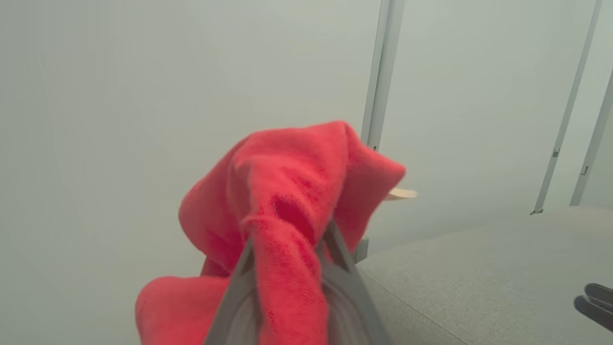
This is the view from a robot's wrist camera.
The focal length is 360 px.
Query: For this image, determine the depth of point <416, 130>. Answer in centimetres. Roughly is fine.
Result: 104
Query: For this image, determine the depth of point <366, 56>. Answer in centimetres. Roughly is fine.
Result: 87
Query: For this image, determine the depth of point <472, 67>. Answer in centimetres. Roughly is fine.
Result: 108
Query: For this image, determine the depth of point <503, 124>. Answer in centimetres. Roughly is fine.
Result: 125
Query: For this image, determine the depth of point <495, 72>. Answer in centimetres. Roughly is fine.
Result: 114
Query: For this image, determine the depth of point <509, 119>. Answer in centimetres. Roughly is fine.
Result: 126
